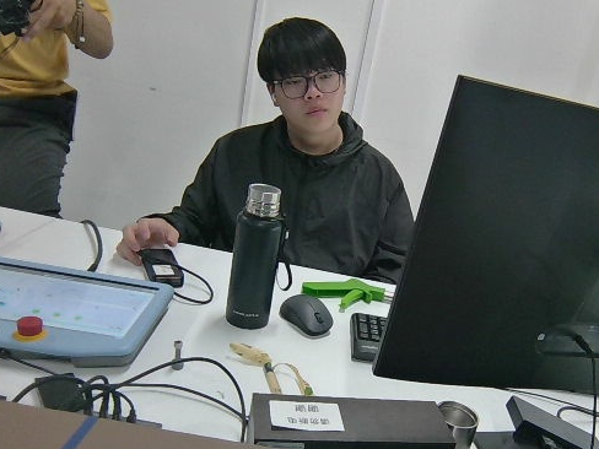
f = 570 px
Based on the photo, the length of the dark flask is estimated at 23.0cm.
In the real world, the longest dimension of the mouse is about 8.9cm.
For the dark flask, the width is 6.7cm.
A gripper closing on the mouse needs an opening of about 6.2cm.
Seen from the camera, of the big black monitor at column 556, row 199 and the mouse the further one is the mouse.
